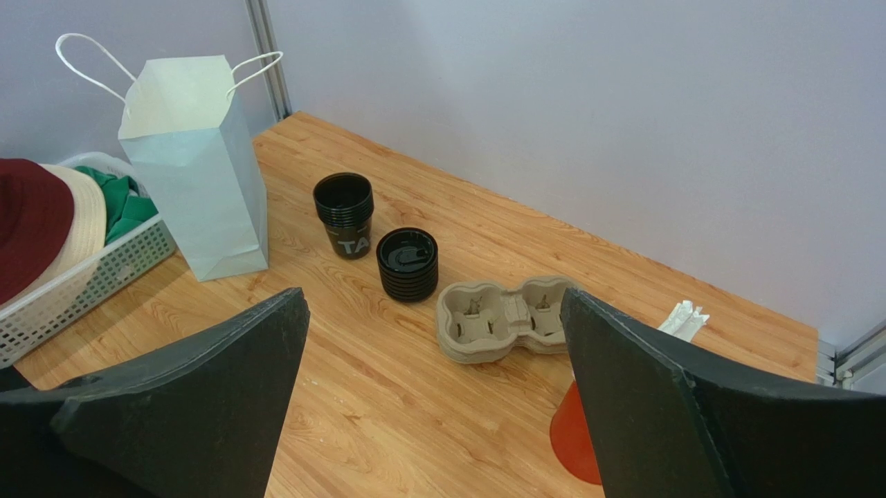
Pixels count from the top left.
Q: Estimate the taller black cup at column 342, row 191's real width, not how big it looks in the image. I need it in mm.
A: My estimate is 79 mm.
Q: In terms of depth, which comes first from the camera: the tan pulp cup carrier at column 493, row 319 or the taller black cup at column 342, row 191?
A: Should be the tan pulp cup carrier.
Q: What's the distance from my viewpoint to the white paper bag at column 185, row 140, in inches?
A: Close to 21.4 in.
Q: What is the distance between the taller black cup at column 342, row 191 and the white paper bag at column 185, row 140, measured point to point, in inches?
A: roughly 9.4 in
